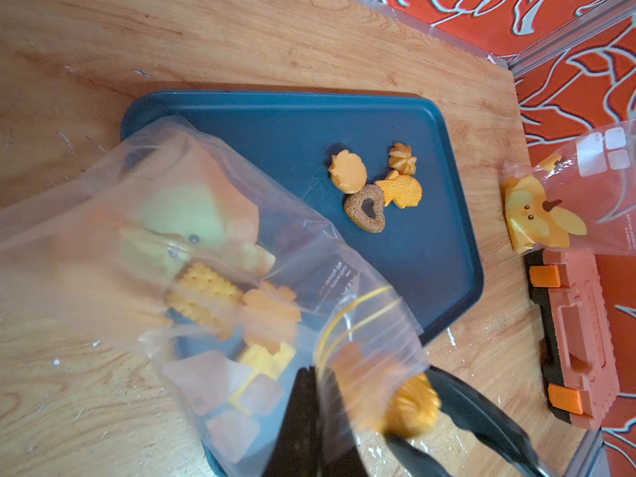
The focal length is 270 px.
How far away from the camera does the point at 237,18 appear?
23.7cm

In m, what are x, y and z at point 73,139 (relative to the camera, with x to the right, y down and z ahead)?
(-0.156, -0.059, 0.169)

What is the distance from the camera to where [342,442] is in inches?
2.59

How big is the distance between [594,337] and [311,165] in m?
0.579

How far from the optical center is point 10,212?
0.485 ft

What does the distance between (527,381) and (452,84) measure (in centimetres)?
46.8

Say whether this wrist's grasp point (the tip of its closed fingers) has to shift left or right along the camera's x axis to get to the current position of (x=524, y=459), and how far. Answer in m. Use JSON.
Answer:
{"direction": "right", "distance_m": 0.115}

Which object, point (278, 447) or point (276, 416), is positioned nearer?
point (278, 447)

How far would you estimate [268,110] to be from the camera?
240 millimetres

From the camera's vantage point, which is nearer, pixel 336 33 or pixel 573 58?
pixel 336 33

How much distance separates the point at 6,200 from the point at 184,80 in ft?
0.435

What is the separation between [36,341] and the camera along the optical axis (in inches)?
5.99

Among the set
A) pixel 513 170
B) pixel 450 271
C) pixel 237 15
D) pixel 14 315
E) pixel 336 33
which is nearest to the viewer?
pixel 14 315

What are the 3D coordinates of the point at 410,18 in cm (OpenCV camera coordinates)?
(14.5, -32.5, 41.0)

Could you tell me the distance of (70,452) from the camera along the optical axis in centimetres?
15.5

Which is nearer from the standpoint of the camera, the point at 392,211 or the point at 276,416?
the point at 276,416

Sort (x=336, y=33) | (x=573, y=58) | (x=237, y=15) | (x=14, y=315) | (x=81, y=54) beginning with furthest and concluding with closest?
1. (x=573, y=58)
2. (x=336, y=33)
3. (x=237, y=15)
4. (x=81, y=54)
5. (x=14, y=315)

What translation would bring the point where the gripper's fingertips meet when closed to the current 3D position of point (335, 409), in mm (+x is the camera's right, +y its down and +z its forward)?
(4, -3, -21)

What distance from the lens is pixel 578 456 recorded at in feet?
1.675

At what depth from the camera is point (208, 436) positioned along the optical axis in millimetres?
183

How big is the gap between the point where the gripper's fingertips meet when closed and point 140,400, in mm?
145

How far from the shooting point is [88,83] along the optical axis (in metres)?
0.175

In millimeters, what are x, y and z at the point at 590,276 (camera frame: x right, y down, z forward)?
(511, 67, 500)

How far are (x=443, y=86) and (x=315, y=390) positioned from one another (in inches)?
18.47

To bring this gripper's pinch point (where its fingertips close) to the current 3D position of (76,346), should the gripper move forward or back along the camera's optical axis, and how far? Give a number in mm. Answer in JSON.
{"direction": "forward", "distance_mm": 63}

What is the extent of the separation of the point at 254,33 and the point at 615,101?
0.689 metres

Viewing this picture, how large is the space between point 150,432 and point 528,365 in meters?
0.534
